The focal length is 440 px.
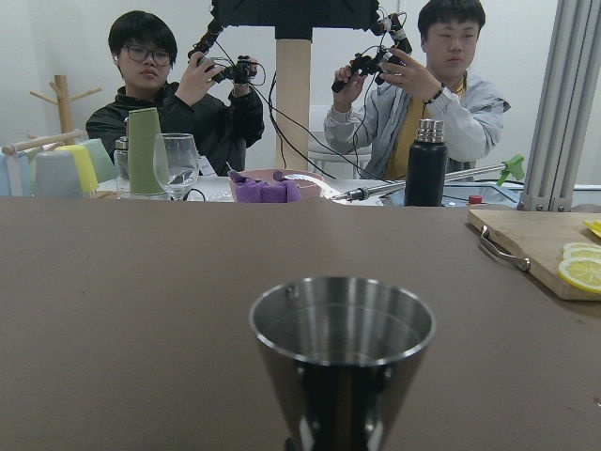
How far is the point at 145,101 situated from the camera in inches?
55.75

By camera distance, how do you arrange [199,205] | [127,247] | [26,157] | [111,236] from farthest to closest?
[26,157], [199,205], [111,236], [127,247]

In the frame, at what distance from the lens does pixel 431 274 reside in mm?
441

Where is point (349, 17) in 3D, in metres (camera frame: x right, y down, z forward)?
(0.128, -0.555, 1.151)

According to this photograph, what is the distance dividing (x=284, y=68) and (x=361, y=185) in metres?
0.393

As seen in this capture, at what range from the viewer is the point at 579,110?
60.5 centimetres

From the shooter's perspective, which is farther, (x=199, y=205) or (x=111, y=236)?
(x=199, y=205)

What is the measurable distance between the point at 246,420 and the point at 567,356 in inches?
9.14

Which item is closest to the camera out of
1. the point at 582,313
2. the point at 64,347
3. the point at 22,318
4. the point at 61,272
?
the point at 64,347

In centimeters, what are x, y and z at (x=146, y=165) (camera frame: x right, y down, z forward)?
(-27.5, -11.1, 78.0)

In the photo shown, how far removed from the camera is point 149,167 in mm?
783

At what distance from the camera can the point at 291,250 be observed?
0.497 metres

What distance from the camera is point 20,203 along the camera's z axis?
651mm

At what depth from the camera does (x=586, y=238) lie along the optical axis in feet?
1.659

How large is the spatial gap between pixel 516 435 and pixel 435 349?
0.085 m

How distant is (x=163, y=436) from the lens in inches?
9.20

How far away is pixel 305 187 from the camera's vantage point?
82.7 centimetres

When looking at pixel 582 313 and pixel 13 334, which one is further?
pixel 582 313

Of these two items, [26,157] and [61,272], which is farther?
[26,157]

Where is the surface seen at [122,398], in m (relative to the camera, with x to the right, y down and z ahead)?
(-0.107, 0.102, 0.261)

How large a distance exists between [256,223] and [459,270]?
26.6 cm

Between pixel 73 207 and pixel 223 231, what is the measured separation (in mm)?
254

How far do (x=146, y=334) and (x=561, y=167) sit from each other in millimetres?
602
